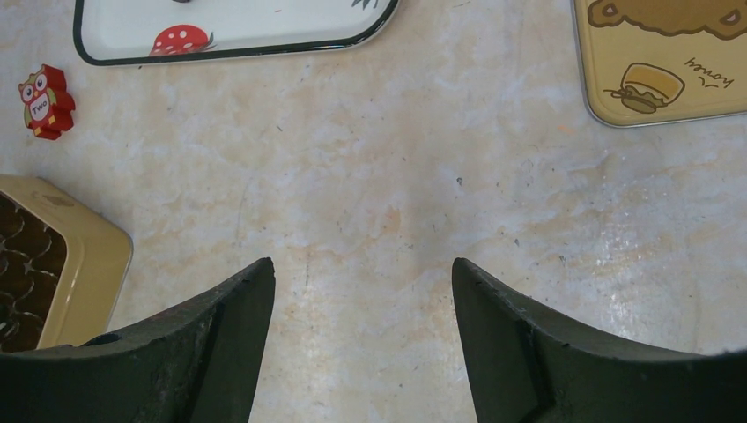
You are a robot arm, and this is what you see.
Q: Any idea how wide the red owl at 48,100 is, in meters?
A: 0.053 m
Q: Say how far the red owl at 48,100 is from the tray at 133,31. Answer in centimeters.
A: 12.2 cm
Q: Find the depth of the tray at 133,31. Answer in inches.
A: 15.0 in
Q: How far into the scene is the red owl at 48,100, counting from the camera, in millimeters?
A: 398 mm
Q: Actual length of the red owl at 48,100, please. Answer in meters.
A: 0.077 m
